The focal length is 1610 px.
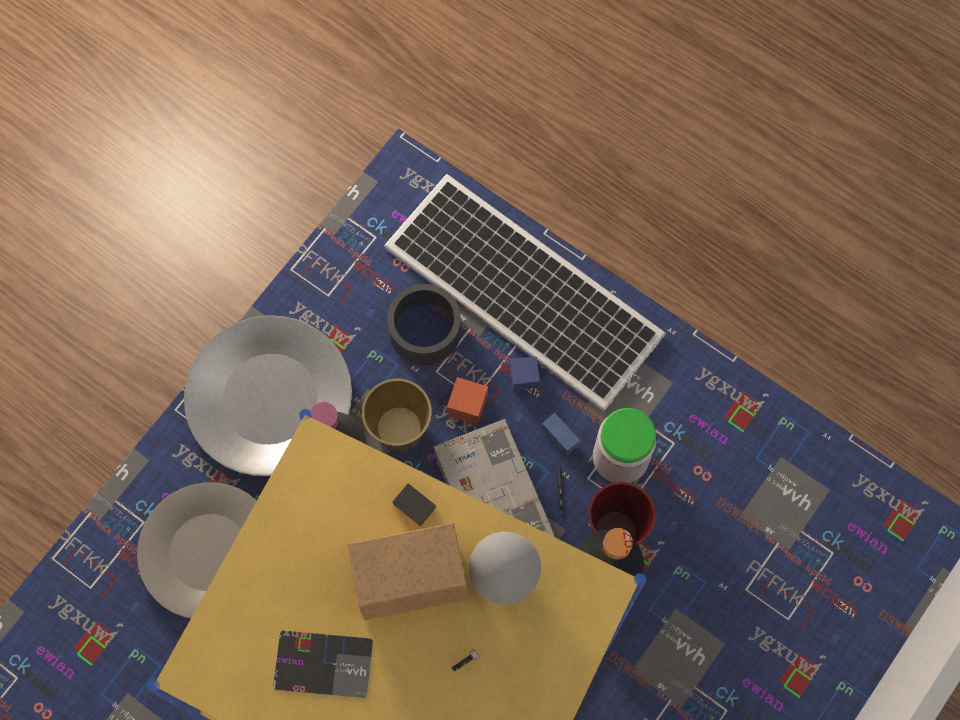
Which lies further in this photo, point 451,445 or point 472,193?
point 472,193

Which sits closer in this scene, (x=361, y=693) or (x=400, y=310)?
(x=361, y=693)

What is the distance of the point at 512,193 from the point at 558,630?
153.3cm

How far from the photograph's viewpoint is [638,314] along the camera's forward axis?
6.778ft

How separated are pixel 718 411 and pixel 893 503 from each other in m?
0.243

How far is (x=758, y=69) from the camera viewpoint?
9.835ft

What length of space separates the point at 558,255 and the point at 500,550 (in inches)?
28.33

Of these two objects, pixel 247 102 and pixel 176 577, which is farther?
pixel 247 102

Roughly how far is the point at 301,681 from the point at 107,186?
1652 mm

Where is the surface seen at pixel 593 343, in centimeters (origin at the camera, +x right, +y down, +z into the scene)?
(14.4, -2.1, 205.1)

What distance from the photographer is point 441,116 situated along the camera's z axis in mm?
2967

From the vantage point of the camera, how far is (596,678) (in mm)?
1937

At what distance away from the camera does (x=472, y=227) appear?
6.889ft

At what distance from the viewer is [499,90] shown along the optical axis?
2983 millimetres

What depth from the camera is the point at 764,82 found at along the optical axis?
298.9 cm

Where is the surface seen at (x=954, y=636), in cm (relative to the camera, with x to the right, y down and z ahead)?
(48.8, 28.4, 166.0)

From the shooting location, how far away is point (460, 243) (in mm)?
2093
